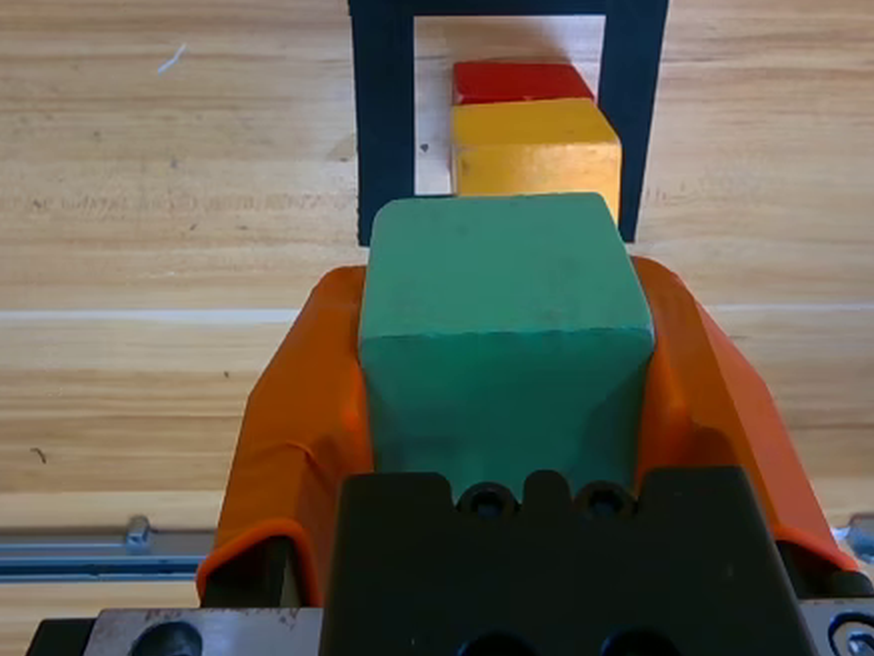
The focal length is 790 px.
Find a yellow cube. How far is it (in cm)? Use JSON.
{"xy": [537, 145], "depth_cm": 19.2}
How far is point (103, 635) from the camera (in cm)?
7.6
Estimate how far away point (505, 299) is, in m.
0.11
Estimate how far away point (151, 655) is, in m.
0.08
